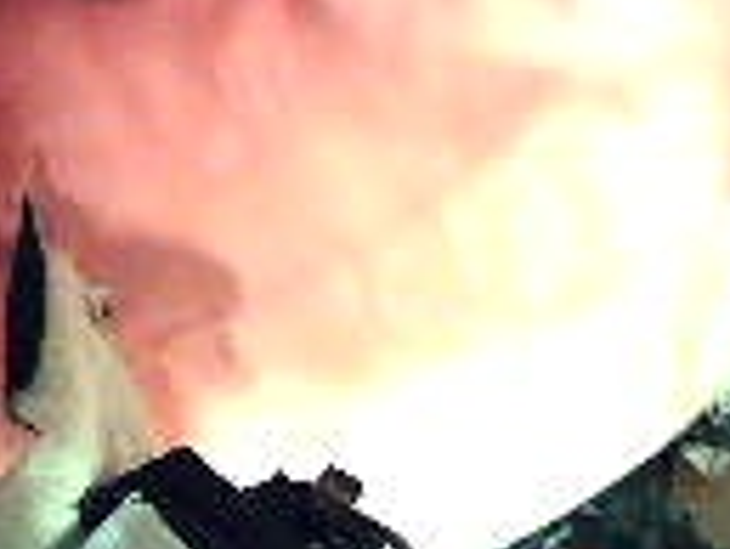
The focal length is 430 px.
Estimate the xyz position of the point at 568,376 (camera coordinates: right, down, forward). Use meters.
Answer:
(0.123, 0.069, 0.252)

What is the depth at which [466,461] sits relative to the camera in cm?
26.5

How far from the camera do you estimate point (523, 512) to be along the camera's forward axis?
1.100 ft

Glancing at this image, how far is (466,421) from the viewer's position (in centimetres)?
24.4

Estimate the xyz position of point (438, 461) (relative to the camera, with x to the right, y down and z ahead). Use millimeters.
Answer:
(41, 115, 257)

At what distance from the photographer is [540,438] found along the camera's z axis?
0.914ft

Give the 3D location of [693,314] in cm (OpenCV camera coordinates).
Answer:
(24.1, 4.3, 26.9)

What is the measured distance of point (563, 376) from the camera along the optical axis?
250 millimetres

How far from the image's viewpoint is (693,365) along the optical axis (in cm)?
30.8

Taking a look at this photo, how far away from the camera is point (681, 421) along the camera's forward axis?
36.1cm

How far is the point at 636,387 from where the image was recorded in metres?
0.29

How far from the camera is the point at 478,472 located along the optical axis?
0.28m
